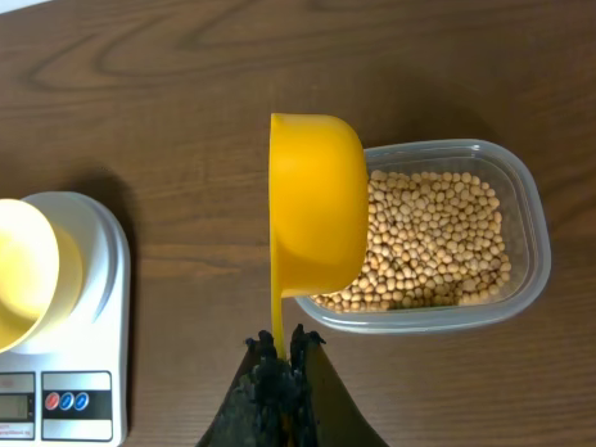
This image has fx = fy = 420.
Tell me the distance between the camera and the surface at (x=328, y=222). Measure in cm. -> 10.8
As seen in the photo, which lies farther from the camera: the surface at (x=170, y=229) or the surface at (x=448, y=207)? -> surface at (x=170, y=229)
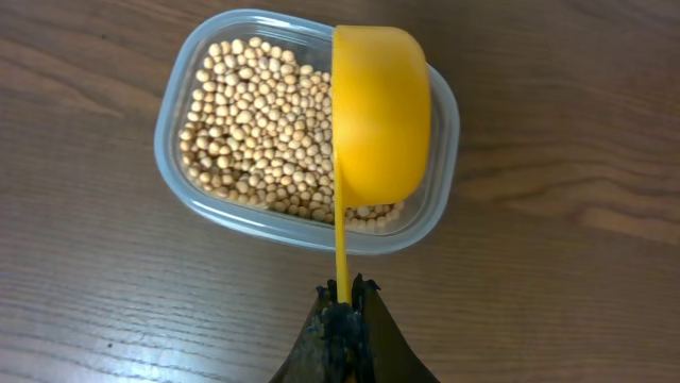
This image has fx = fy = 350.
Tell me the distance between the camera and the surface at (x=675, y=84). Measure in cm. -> 32.5
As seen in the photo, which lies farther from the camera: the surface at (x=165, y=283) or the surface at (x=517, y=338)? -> surface at (x=517, y=338)
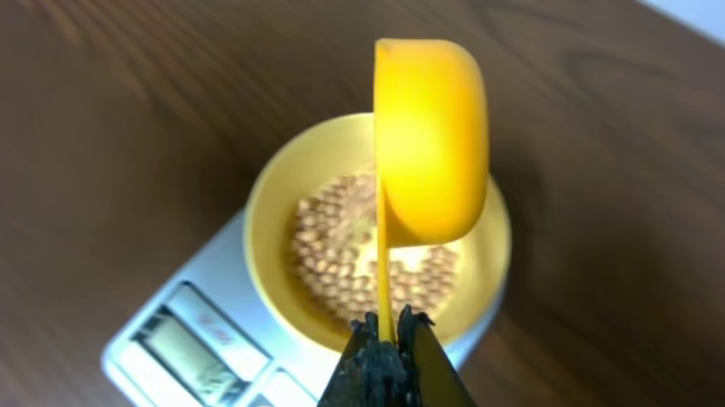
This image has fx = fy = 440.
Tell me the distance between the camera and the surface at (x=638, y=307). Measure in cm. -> 27.2
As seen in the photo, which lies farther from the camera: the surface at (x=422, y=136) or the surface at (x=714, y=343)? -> surface at (x=714, y=343)
